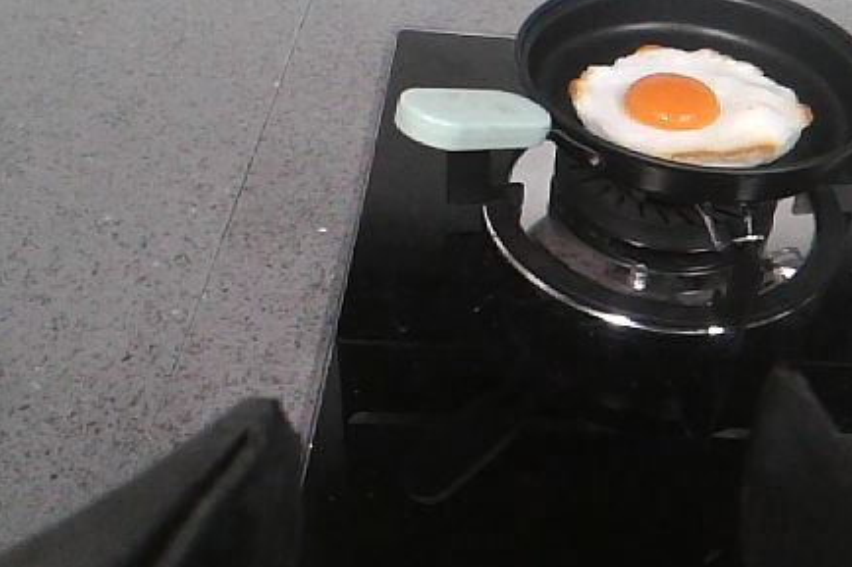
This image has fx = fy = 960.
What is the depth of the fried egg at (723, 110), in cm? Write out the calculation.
Physical size ≈ 10.5 cm
Edge pixels: (572, 83), (806, 125)
Size in the image = √((806 - 572)² + (125 - 83)²) = 238 px
Depth = focal length × physical size / size in the image = 960 × 10.5 / 238 = 42.4 cm
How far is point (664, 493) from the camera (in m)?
0.358
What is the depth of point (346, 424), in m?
0.370
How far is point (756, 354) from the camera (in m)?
0.415
